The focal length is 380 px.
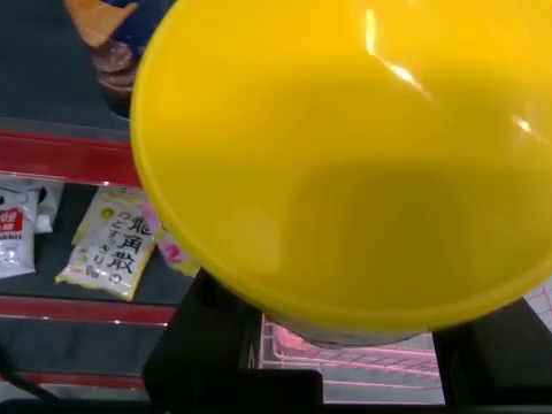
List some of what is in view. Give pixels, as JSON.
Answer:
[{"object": "yellow-lidded red can", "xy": [374, 150]}]

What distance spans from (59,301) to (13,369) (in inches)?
18.96

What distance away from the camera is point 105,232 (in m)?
0.700

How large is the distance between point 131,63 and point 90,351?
934mm

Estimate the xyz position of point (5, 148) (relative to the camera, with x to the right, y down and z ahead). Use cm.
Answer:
(-21.3, -4.6, 32.0)

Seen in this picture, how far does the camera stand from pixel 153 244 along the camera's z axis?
2.312ft

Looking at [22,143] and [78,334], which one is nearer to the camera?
[22,143]

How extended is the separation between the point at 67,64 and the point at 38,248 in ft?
1.508

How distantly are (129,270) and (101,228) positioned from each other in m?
0.098

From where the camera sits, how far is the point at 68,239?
71.8cm

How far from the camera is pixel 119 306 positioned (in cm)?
66.7

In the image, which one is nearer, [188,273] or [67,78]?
[67,78]

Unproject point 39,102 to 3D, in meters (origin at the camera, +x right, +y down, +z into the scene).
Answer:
(-0.193, -0.086, 0.331)

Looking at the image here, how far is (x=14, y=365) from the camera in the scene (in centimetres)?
98.8

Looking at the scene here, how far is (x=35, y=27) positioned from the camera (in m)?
0.393

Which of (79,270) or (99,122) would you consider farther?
(79,270)

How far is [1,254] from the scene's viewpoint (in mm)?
675

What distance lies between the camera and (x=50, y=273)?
2.241 feet
